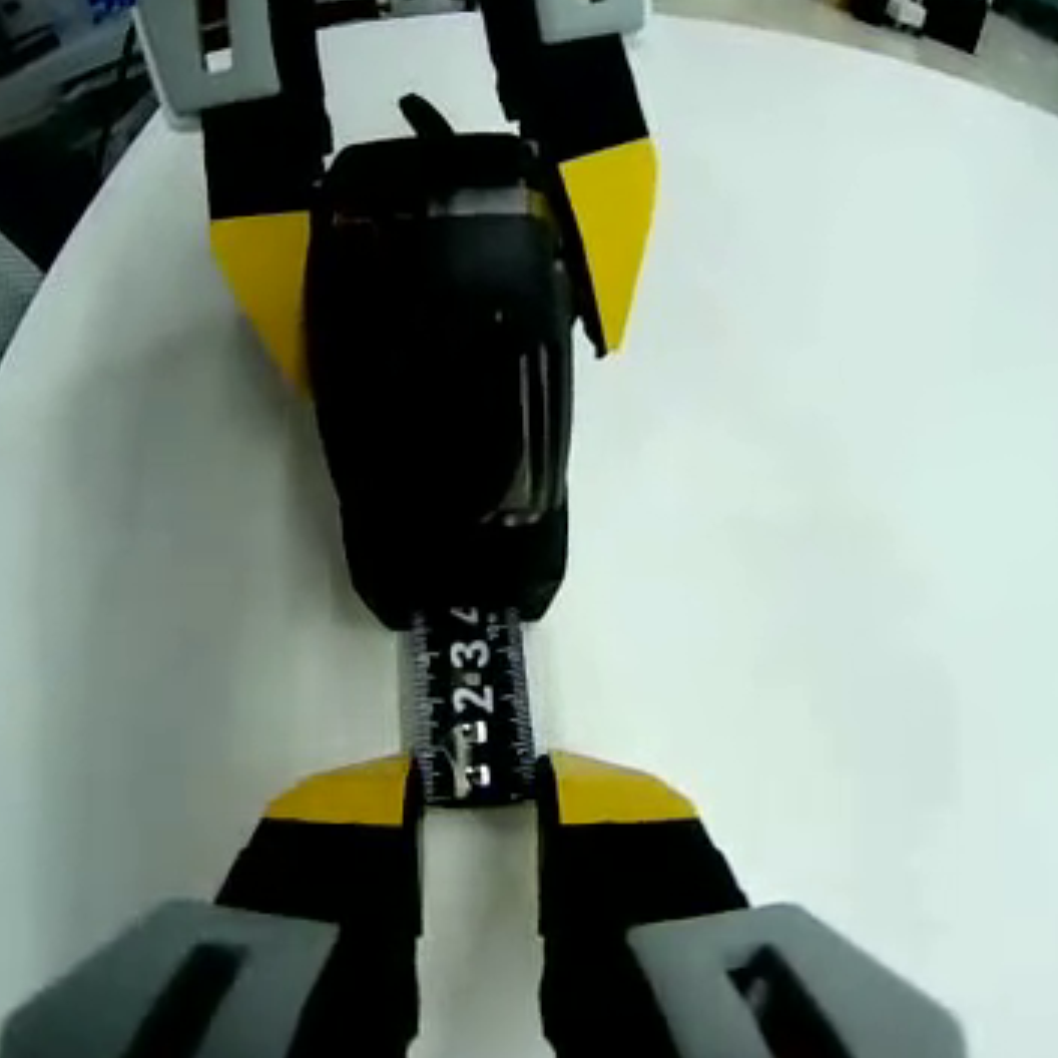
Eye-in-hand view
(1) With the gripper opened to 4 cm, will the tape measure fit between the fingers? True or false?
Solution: True.
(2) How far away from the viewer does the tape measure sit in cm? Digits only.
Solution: 11
